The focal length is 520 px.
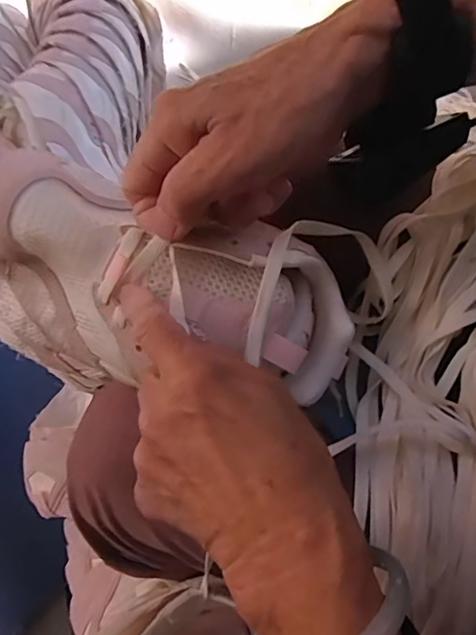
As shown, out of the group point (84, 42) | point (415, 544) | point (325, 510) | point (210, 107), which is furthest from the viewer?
point (84, 42)

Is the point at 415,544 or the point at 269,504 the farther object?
the point at 415,544

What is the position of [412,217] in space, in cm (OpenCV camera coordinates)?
(10.4, -5.9, 31.2)

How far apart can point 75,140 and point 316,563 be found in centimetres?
57.9

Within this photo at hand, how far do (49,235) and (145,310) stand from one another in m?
0.067

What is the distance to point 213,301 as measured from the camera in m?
0.277

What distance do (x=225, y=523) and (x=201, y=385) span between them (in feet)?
0.175

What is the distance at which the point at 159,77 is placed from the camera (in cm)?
76.7

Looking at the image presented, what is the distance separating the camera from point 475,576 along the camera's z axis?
0.289 m

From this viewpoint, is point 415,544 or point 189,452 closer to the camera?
point 189,452

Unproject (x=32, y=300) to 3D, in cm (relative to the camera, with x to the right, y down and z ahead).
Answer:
(-12.2, -1.0, 30.8)

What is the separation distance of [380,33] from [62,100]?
52.7cm

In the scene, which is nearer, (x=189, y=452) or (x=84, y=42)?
(x=189, y=452)

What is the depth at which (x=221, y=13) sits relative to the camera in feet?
2.657

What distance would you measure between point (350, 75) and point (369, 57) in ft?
0.033

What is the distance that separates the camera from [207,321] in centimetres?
27.6

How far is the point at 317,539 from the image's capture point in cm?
18.7

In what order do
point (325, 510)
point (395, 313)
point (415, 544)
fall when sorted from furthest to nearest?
point (395, 313) > point (415, 544) > point (325, 510)

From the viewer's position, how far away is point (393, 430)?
1.048 ft

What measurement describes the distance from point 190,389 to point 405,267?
7.36 inches

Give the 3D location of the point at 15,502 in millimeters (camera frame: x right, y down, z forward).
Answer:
(-277, 231, 639)

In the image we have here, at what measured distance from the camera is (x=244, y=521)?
0.193 metres

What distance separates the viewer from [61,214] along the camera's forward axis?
26.2cm
